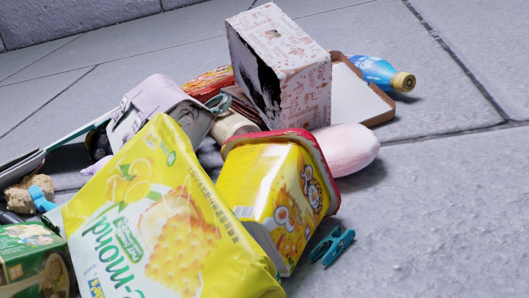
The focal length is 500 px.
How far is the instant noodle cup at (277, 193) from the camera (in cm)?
51.3
